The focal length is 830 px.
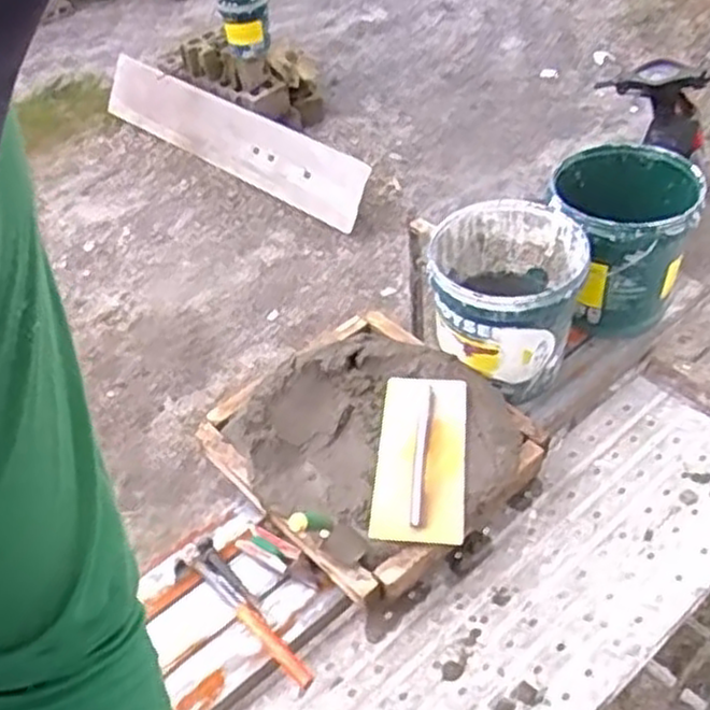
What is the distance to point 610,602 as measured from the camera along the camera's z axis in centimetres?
148.5

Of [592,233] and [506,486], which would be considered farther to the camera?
[592,233]

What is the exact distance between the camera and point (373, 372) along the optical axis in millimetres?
1643

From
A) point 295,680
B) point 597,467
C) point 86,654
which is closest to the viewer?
point 86,654

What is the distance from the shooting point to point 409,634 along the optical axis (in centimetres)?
146.0

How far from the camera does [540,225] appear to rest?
5.620 ft

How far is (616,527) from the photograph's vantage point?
1.584m

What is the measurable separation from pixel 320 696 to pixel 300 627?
115mm

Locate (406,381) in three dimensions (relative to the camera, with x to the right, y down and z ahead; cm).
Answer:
(9.8, 5.1, 159.5)

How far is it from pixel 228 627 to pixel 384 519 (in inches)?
12.96

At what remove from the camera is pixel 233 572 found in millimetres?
1498

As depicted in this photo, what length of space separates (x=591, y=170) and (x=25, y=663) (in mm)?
1767

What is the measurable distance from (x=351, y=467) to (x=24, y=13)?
1415 mm

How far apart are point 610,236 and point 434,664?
2.905 ft

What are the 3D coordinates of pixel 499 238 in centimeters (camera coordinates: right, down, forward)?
(30.4, -24.5, 174.9)

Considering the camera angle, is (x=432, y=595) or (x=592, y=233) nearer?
(x=432, y=595)

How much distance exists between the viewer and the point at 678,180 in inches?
68.93

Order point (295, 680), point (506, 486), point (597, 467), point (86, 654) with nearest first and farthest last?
point (86, 654), point (295, 680), point (506, 486), point (597, 467)

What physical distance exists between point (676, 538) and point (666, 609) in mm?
150

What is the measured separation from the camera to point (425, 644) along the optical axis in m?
1.446

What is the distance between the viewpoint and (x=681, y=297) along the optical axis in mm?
1899

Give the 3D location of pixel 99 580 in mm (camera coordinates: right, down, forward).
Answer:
(-104, 92, 335)

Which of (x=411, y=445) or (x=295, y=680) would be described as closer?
(x=295, y=680)
